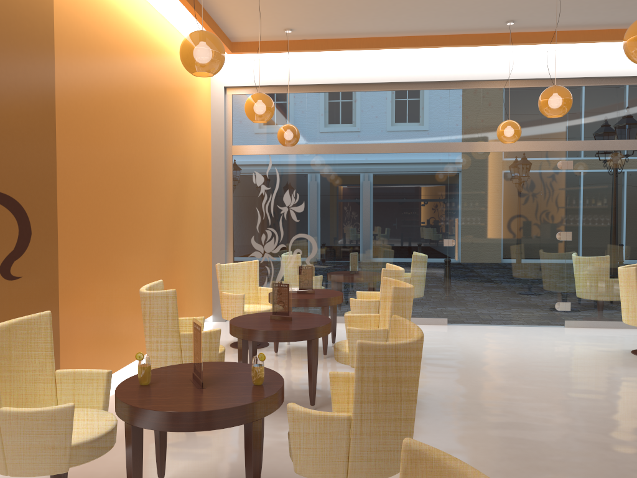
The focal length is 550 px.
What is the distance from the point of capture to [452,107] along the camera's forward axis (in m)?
7.91

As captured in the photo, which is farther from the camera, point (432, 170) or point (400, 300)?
point (432, 170)

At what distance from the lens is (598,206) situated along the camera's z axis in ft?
25.4

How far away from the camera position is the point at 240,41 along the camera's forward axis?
763 cm

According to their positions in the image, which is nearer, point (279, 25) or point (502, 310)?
point (279, 25)

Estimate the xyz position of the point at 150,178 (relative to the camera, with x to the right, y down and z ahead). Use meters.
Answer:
(-1.83, -0.65, 6.01)

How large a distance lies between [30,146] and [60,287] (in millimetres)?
1102

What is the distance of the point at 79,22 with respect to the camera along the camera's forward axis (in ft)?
14.9

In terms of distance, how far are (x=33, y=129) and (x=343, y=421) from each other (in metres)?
3.07

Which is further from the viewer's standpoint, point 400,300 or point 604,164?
point 604,164

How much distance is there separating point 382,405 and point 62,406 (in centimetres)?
149

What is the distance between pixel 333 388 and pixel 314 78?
19.1 feet

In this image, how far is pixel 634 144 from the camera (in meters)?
7.66

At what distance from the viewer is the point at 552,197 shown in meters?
7.81

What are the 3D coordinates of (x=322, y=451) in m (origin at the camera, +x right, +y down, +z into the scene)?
(0.02, 0.96, 2.50)

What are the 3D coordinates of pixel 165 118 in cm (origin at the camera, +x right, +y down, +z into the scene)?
(-178, -140, 643)

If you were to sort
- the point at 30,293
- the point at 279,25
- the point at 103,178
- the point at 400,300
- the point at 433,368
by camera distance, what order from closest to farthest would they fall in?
the point at 30,293, the point at 400,300, the point at 103,178, the point at 433,368, the point at 279,25

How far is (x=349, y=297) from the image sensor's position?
8.16m

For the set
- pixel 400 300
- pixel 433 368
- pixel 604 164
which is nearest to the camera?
pixel 400 300

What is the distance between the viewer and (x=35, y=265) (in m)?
3.98

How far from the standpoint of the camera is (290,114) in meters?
8.15

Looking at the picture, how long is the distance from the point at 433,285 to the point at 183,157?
3929 millimetres

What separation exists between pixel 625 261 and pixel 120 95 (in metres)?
6.88
